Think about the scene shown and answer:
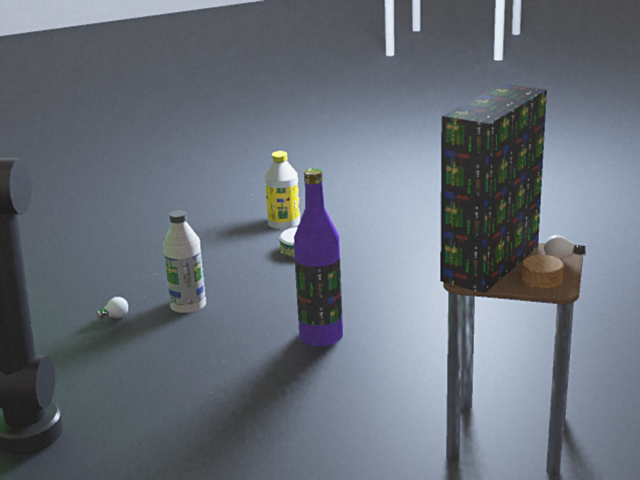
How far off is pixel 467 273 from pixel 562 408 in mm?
226

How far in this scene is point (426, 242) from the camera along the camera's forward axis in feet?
6.591

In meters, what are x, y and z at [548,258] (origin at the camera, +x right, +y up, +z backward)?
(0.292, -0.024, -1.251)

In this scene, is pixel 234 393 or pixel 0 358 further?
pixel 234 393

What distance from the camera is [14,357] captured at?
1.375 meters

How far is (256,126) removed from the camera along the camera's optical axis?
275.9cm

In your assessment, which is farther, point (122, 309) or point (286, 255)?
point (286, 255)

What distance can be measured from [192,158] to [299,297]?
3.282ft

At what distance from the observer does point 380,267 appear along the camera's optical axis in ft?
6.278

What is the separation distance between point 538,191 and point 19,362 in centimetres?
75.6

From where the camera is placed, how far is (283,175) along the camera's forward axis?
2.061m

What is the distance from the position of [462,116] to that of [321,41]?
8.455 ft

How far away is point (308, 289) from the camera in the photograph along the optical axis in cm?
161.1

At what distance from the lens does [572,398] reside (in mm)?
1481

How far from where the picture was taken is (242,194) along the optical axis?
2.295 meters

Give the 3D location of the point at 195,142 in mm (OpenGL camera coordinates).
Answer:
(-338, 265, -2655)

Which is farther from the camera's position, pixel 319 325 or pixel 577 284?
pixel 319 325

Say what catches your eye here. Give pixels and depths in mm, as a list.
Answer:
- bottle (317, 268): 1591 mm
- cylinder (542, 271): 1218 mm
